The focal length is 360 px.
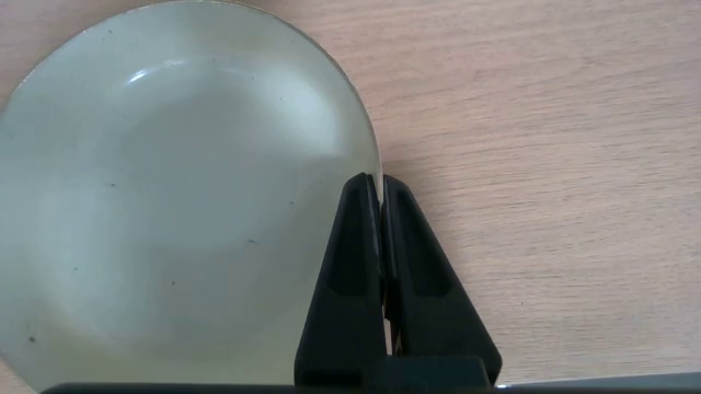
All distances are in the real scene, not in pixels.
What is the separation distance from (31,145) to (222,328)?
0.11 metres

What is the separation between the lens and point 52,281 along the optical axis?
14.7 cm

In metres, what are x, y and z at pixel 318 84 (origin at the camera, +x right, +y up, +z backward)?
(-0.012, 0.044, -0.139)

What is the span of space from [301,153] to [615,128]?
5.34 inches

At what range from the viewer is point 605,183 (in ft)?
0.49

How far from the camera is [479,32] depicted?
0.550 feet

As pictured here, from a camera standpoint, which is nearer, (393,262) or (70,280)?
(393,262)

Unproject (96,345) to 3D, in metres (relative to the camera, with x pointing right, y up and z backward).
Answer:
(-0.104, -0.061, -0.146)

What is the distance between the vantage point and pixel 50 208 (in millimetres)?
149

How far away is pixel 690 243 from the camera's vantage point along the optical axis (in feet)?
0.47

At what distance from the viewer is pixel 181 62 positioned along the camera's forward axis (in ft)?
0.48

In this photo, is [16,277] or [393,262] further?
[16,277]

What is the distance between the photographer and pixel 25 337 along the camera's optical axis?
140 millimetres

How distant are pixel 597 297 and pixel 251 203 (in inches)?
5.67

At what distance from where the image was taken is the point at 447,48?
0.17m

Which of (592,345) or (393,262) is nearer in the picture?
(393,262)

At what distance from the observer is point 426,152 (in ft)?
0.51

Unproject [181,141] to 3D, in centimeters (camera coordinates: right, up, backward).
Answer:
(-7.1, 2.3, -15.1)

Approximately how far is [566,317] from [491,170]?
6.5 centimetres

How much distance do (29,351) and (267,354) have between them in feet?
0.30

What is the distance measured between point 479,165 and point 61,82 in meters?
0.17
